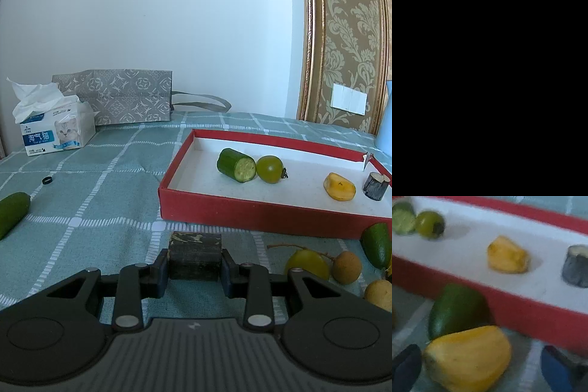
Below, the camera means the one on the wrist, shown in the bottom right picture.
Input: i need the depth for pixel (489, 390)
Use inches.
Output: 6 inches
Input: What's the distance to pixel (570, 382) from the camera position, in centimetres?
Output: 10 centimetres
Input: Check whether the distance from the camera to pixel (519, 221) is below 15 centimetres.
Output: no
